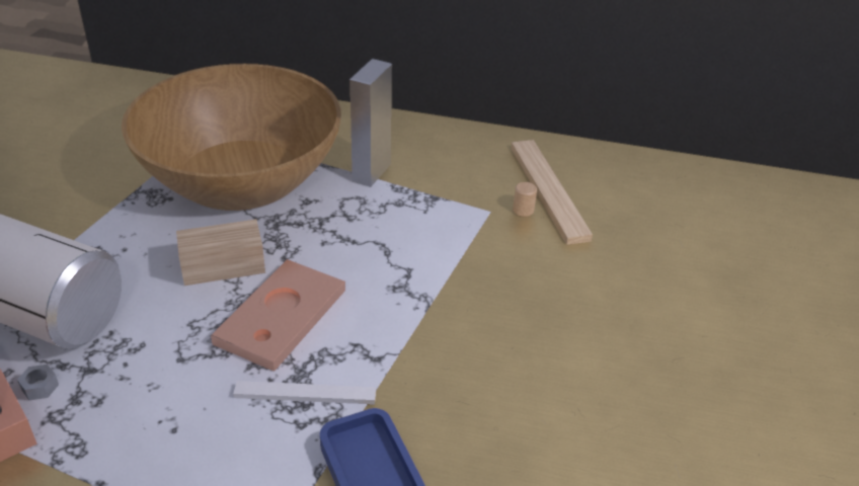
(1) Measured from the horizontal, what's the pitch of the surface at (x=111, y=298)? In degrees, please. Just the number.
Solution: 90
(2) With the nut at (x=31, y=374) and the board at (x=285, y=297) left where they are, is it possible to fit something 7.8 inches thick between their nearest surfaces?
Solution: nope
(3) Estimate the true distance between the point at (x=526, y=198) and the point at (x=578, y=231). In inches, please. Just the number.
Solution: 1.9
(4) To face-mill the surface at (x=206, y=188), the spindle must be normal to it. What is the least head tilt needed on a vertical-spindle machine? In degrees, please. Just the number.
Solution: 66
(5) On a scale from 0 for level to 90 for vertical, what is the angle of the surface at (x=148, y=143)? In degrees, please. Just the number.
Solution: 58
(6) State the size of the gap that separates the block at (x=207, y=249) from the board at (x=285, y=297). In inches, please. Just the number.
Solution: 0.4
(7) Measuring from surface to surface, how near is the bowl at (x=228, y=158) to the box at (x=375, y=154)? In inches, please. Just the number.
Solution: 0.3
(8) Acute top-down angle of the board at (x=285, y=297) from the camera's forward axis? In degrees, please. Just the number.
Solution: 25
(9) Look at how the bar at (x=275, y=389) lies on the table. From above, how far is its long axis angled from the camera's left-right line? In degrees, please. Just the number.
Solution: 2
